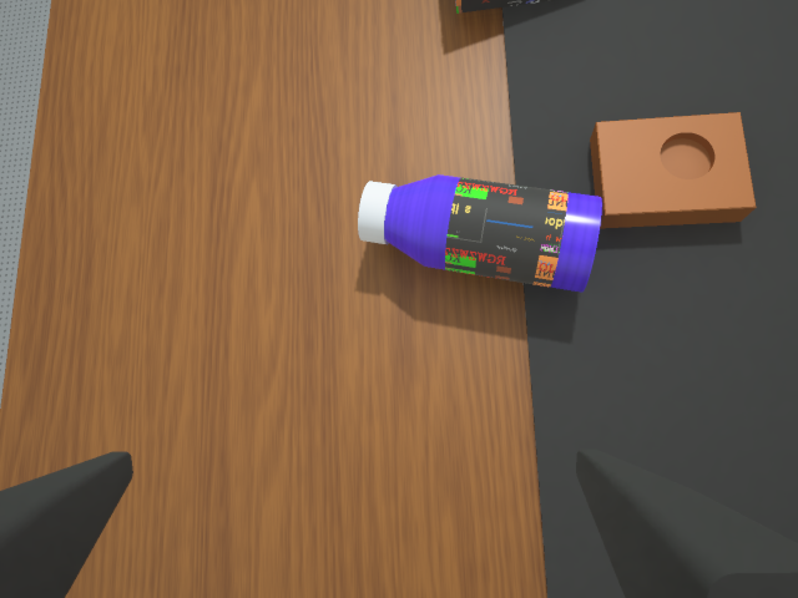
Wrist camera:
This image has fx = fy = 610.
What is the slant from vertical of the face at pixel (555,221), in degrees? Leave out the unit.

90

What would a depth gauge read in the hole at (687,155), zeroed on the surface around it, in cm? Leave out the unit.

0.6

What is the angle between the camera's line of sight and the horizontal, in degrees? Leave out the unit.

74

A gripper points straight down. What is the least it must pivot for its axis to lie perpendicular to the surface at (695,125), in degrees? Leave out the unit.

0

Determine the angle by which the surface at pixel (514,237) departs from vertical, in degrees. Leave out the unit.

65

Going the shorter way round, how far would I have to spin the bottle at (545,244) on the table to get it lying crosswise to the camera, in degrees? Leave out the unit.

12

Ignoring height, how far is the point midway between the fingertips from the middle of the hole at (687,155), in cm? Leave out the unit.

19.8

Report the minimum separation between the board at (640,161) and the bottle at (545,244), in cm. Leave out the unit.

0.4

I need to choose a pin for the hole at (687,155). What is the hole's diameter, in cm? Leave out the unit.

2.5

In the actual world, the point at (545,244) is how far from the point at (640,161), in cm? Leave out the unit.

7.6

